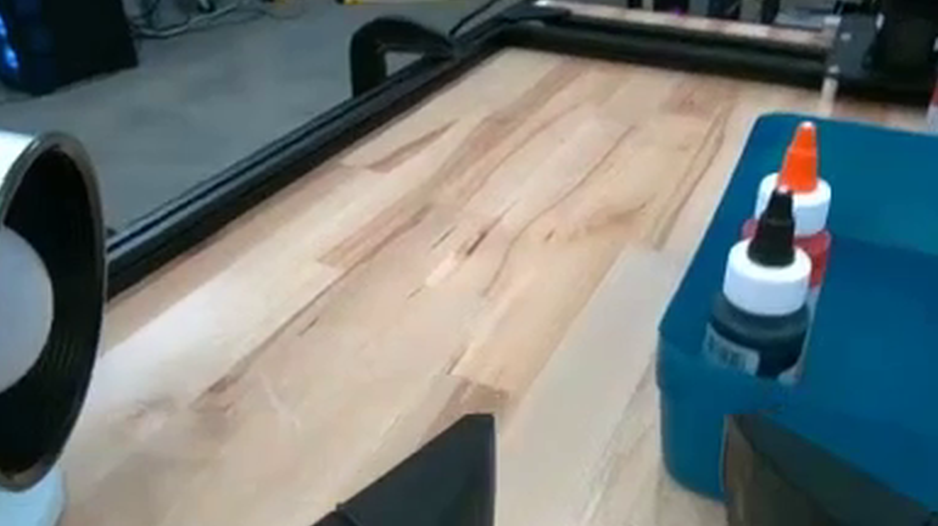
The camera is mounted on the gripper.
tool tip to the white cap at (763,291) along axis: 148mm
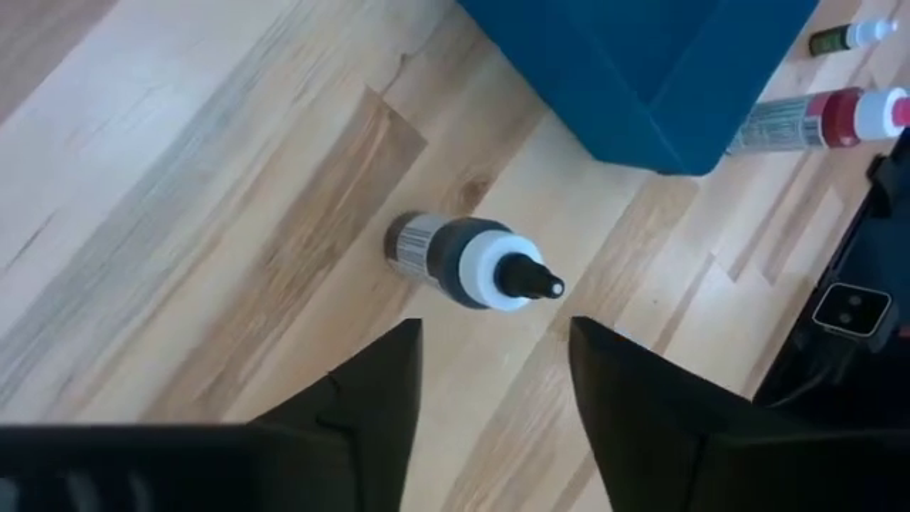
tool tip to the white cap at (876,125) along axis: 170mm
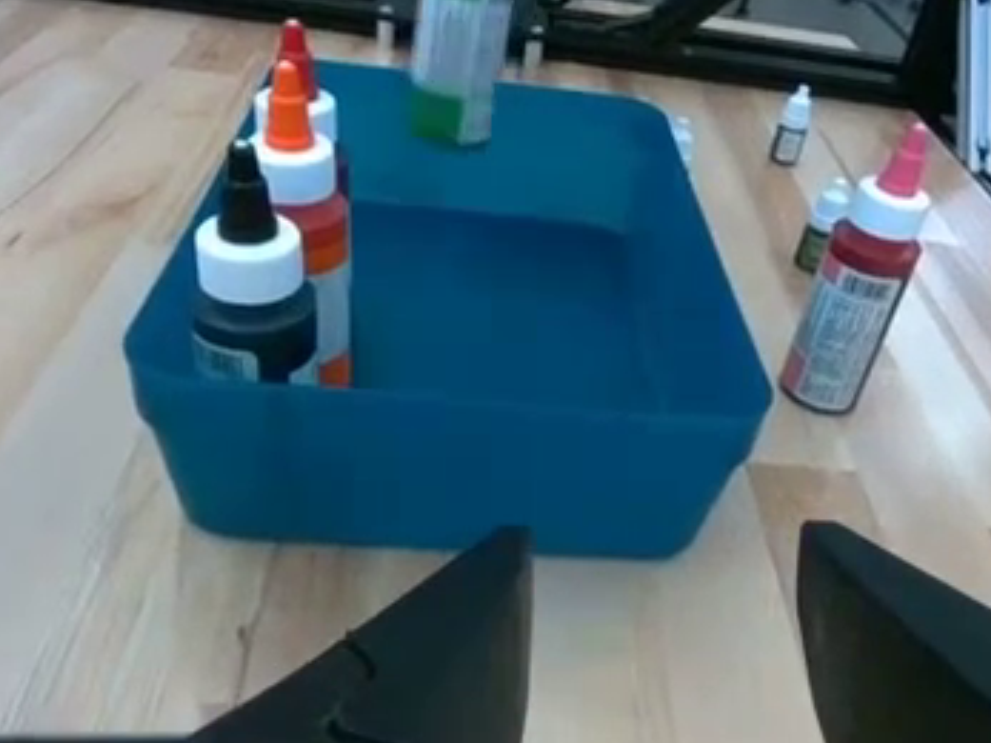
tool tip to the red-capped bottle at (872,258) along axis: 253mm
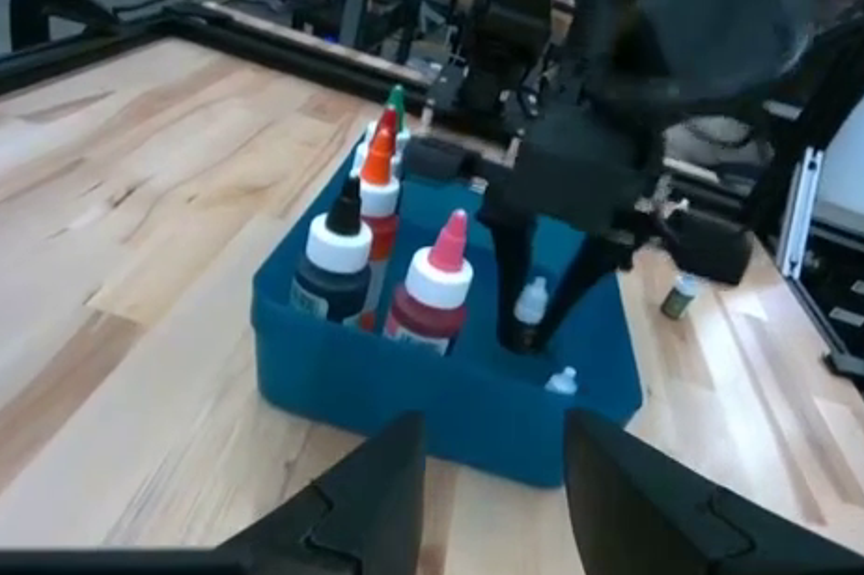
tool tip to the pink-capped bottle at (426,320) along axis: 154mm
